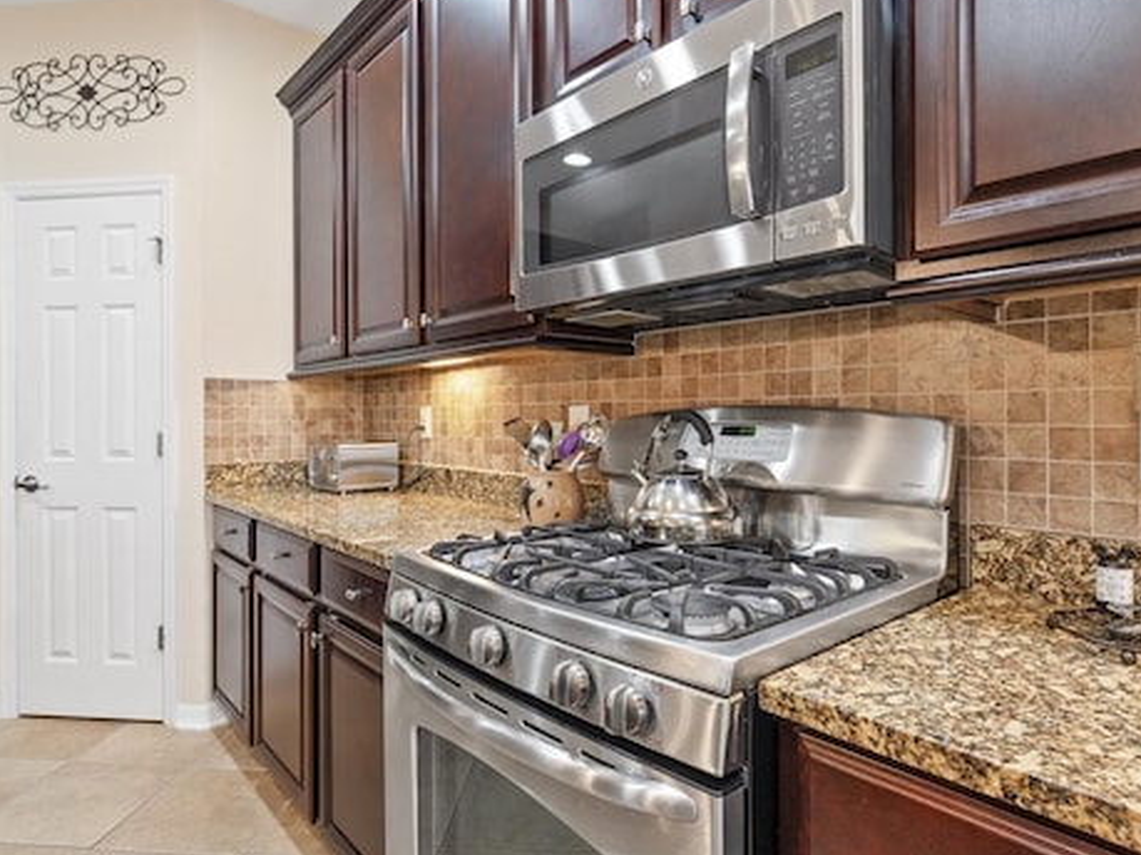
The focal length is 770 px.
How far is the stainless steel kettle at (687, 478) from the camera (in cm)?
142.6
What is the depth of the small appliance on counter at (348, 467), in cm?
280.7
